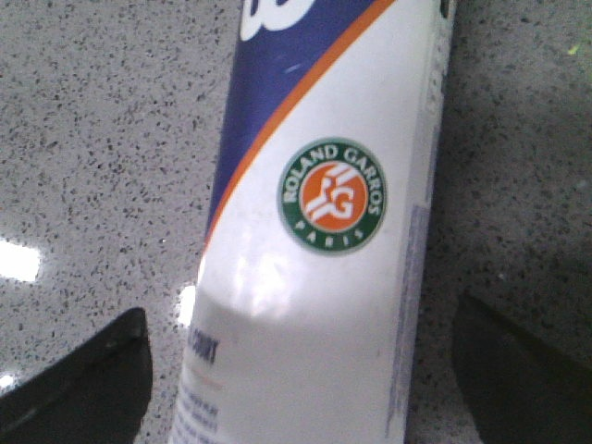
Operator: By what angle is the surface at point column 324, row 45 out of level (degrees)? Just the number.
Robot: 6
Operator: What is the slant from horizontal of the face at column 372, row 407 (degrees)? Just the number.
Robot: 39
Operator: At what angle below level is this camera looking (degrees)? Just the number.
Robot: 74
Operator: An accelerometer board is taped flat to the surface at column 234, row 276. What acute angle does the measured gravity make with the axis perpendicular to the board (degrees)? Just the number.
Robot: 16
